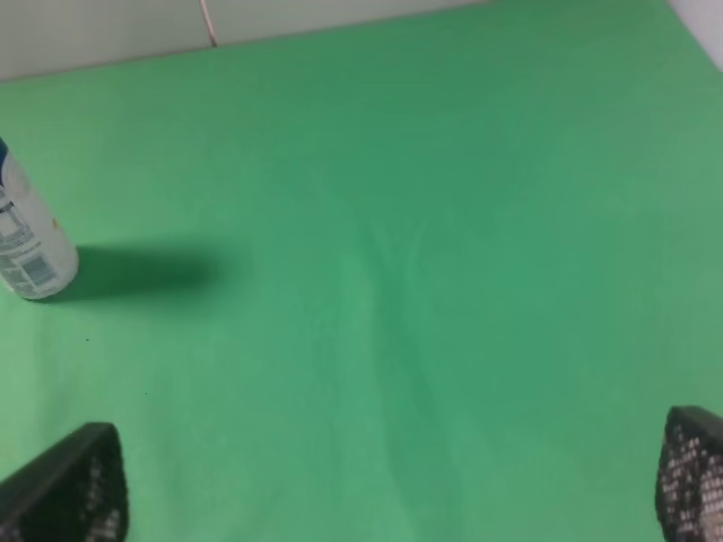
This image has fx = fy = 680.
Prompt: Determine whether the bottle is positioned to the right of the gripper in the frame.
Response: no

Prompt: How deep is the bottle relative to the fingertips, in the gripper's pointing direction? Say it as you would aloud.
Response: two hundred eighty-seven millimetres

